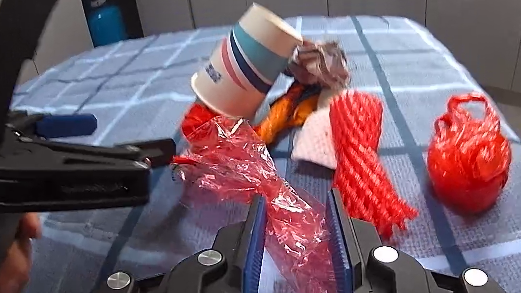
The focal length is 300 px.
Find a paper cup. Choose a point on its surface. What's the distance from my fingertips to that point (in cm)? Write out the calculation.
Where the fingertips would meet: pixel (294, 207), depth: about 12.9 cm
Paper cup: pixel (242, 68), depth: about 23.1 cm
Ahead = object depth - fingertip depth = 23.1 - 12.9 = 10.2 cm
Right of the fingertips: about -4.0 cm
Down from the fingertips: about -7.9 cm
Distance = sqrt(ahead^2 + right^2 + down^2) = sqrt(10.2^2 + (-4.0)^2 + (-7.9)^2) = 13.5 cm
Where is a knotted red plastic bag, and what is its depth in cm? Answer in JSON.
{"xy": [469, 155], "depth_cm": 15.6}
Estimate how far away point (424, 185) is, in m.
0.19
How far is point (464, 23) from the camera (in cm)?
102.2
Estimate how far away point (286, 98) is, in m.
0.26
